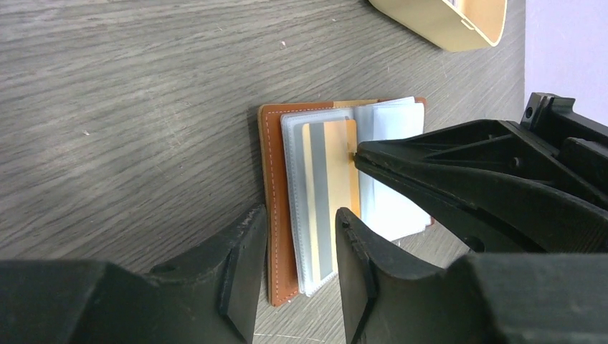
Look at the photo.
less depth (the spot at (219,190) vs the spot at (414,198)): spot at (219,190)
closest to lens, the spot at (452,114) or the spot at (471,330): spot at (471,330)
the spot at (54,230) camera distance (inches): 3.7
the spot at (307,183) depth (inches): 6.2
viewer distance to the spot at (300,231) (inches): 6.2
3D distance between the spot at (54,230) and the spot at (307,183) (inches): 4.0
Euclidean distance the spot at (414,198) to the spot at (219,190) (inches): 3.8
